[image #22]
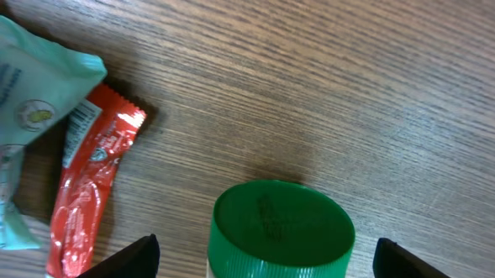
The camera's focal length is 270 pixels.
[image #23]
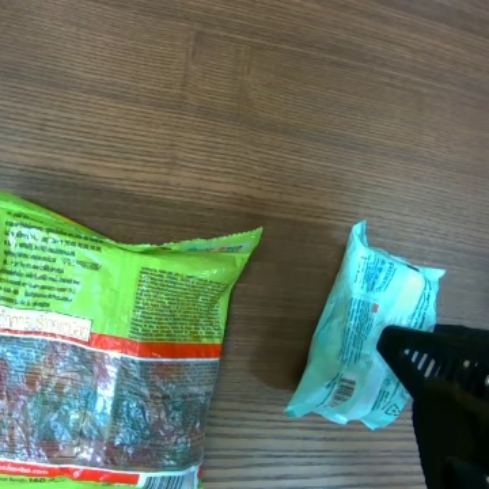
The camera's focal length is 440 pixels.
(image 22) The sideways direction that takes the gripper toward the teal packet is left.
